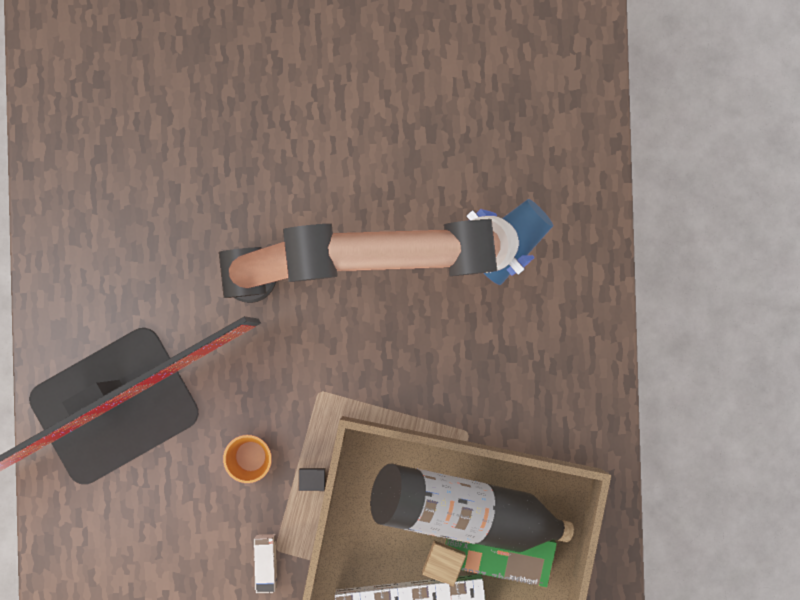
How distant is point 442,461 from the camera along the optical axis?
11.420ft

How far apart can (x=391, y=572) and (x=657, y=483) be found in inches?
36.83

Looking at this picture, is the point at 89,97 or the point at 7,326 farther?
the point at 7,326

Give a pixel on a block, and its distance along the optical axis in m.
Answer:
(443, 563), 3.335 m

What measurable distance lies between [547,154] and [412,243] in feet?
2.09

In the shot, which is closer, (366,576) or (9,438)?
(366,576)

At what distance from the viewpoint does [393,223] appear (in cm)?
349.1

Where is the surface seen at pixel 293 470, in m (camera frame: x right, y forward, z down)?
(-0.162, 3.484, 0.259)

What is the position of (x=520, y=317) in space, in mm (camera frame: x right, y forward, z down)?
(183, 3488, 27)

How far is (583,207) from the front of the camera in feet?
11.46

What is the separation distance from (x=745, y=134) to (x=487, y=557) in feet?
4.08

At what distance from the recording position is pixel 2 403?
4.27m

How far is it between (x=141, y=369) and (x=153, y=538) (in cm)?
25.7

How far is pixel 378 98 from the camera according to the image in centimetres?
349.4

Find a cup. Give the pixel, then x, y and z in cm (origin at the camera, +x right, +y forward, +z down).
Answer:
(247, 459), at (-23.1, 348.0, 24.2)

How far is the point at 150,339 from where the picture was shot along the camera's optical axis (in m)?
3.48

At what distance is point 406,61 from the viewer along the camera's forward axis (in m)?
3.50

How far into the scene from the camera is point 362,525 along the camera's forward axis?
11.414 feet
